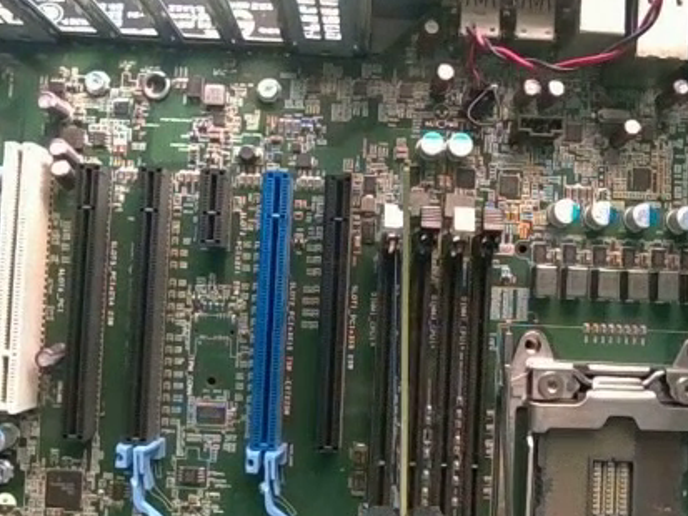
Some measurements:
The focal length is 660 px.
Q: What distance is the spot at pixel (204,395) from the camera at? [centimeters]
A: About 22.1 cm
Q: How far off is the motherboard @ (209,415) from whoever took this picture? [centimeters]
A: About 22.0 cm
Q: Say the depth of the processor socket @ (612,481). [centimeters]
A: About 21.4 cm
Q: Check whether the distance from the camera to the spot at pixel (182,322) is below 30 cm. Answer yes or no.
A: Yes
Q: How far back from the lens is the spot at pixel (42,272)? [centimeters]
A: About 22.1 cm
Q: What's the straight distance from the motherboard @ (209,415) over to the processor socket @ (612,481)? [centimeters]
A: About 13.7 cm
